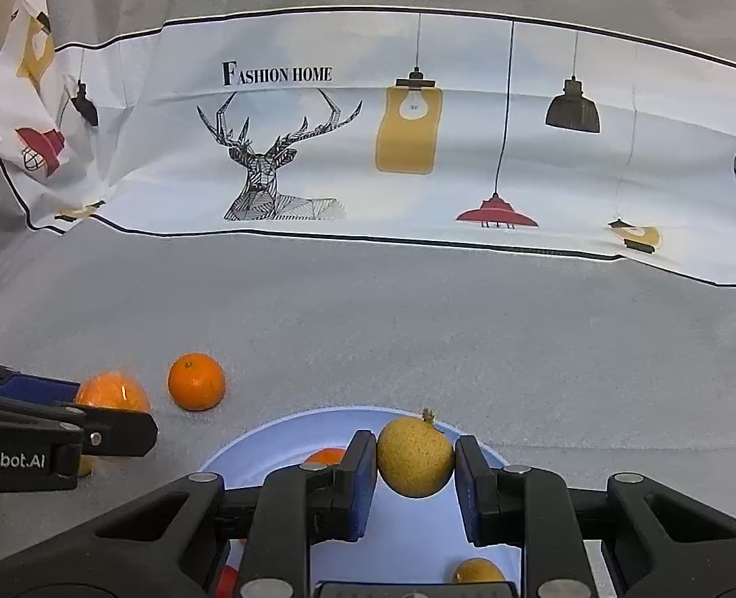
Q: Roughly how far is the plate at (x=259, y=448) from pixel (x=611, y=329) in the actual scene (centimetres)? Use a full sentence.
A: From the plate at (x=259, y=448) to pixel (x=611, y=329) it is 28 centimeters.
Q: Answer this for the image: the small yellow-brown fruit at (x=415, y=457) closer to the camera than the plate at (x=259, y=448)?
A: Yes
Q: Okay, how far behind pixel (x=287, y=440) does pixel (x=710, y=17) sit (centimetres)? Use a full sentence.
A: Compared with pixel (x=287, y=440), pixel (x=710, y=17) is farther from the lens by 12 centimeters.
